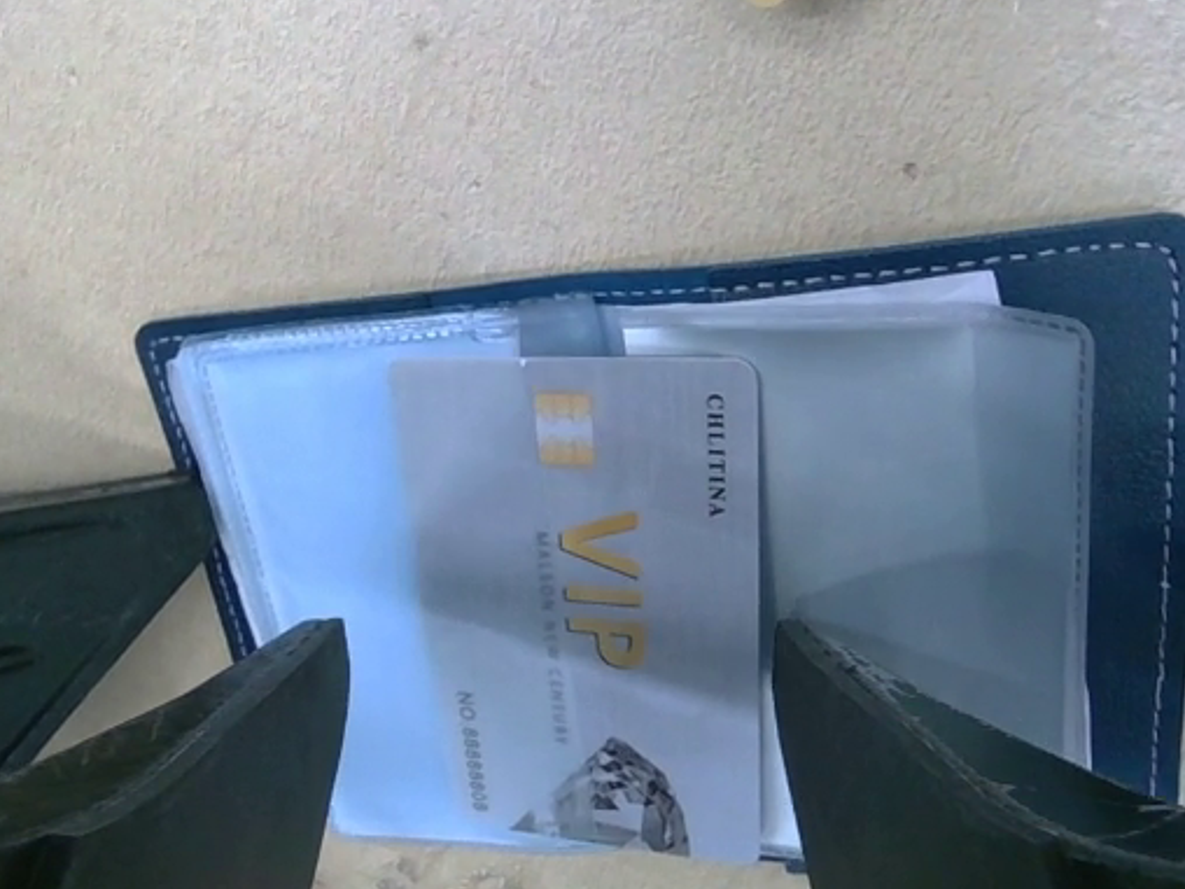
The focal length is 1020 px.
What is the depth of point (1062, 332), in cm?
12.7
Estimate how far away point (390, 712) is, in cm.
17.7
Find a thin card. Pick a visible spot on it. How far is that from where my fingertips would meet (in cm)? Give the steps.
Where the fingertips would meet: pixel (556, 653), depth: about 14.8 cm
Thin card: pixel (575, 458), depth: about 14.8 cm
Forward = object depth - fingertip depth = 14.8 - 14.8 = 0.0 cm
Right of the fingertips: about 0.3 cm
Down from the fingertips: about -2.8 cm
Straight-line distance = sqrt(forward^2 + right^2 + down^2) = sqrt(0.0^2 + 0.3^2 + (-2.8)^2) = 2.8 cm
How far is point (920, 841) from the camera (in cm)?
8.7
